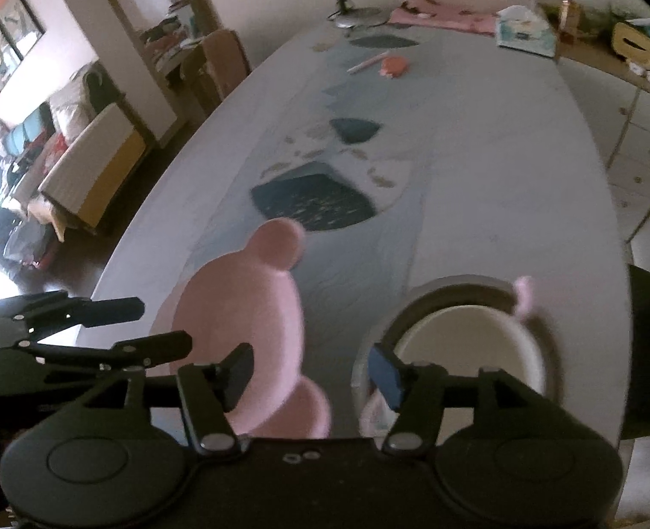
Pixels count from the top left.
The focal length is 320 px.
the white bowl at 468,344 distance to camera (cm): 21.3
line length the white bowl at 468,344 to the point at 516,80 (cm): 61.8
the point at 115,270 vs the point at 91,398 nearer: point at 91,398
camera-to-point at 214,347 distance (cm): 32.9
